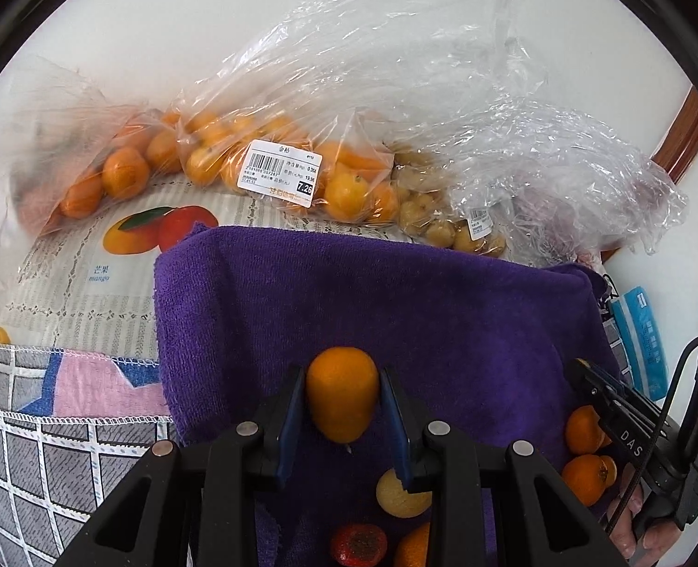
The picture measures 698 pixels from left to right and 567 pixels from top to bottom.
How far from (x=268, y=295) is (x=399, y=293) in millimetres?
73

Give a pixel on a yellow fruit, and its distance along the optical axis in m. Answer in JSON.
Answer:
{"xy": [400, 496], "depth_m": 0.089}

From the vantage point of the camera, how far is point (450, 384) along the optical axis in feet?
0.488

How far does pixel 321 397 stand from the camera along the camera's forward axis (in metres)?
0.098

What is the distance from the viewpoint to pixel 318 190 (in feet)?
0.584

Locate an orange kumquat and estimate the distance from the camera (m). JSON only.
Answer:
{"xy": [340, 393], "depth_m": 0.097}

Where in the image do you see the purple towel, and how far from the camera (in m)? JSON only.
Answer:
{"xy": [369, 296], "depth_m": 0.154}

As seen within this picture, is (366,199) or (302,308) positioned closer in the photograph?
(302,308)

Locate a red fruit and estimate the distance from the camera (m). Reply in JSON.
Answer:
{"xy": [359, 544], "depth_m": 0.075}

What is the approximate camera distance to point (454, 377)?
0.499 feet

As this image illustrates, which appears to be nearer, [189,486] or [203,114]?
[189,486]

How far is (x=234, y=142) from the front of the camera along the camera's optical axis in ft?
0.560

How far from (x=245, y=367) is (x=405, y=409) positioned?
7.1cm

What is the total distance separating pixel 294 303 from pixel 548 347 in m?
0.200

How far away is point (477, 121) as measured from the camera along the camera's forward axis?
0.185 m

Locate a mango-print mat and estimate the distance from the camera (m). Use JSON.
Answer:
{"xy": [115, 258], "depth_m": 0.132}

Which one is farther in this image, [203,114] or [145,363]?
[203,114]

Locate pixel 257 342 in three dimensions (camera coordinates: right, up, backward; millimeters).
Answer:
(-43, -27, -125)

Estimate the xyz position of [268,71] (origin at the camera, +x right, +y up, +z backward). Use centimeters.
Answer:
(-5.1, 14.2, -14.4)

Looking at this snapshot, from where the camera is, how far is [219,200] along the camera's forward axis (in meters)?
0.184

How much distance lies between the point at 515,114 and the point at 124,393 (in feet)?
1.041

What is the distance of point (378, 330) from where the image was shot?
0.504 feet
